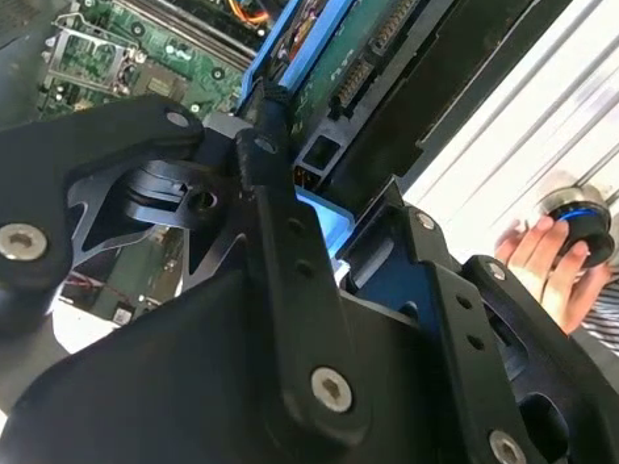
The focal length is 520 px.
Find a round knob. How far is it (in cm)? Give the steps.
Pixel: (577, 204)
Endpoints: (563, 189), (600, 261)
Size in the image = sqrt((600 - 563)**2 + (261 - 189)**2) = 81 px
True size ~ 7.4 cm
Depth = focal length * true size / size in the image = 520 * 7.4 / 81 = 47.5 cm
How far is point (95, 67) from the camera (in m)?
0.452
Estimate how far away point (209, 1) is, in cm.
40.9
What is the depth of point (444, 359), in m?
0.082
